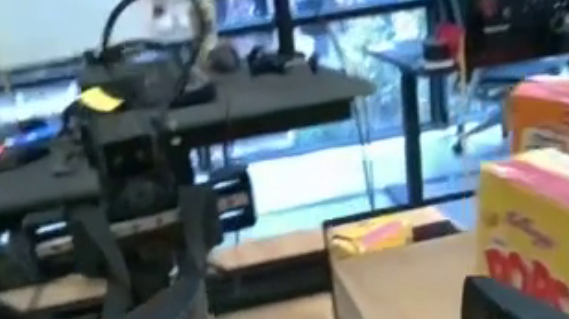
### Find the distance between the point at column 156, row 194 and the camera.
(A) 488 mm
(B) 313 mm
(A) 488 mm

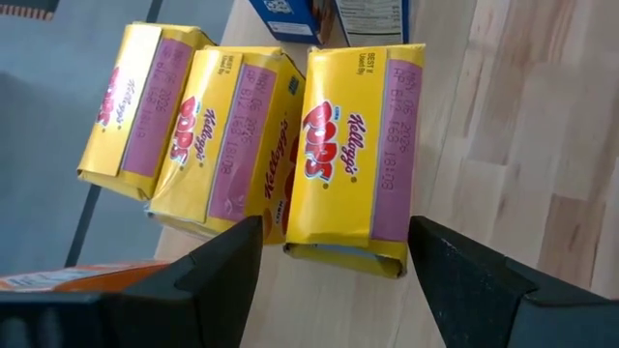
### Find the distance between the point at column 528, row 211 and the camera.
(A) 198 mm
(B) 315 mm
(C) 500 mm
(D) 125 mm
(B) 315 mm

